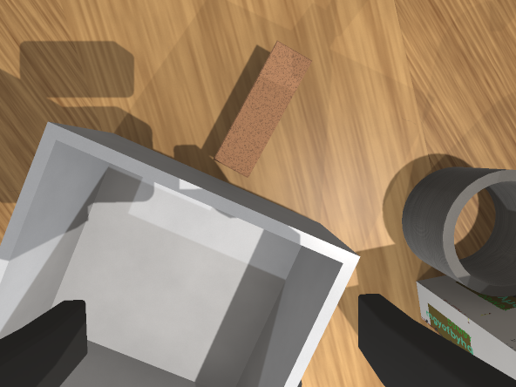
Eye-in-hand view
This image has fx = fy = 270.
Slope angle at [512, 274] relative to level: 90 degrees
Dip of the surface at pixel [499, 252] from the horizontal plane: 90 degrees
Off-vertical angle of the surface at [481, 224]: 90 degrees
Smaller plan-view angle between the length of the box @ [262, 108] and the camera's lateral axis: 61 degrees
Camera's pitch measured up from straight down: 9 degrees
